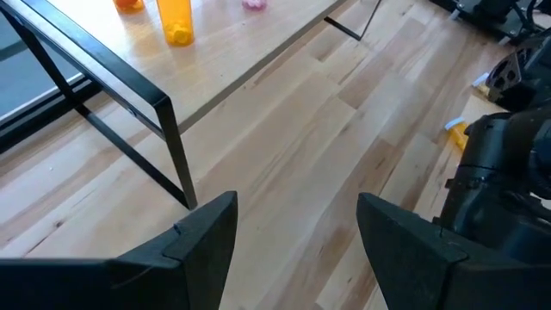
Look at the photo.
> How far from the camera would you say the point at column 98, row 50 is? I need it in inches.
Its depth is about 6.3 in.
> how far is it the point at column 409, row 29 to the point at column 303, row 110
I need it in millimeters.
approx 309 mm
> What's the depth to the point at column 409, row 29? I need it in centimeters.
Approximately 52.5 cm.
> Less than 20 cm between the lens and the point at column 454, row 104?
No
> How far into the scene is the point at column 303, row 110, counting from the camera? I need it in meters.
Estimated at 0.391 m.
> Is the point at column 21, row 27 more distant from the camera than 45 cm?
No
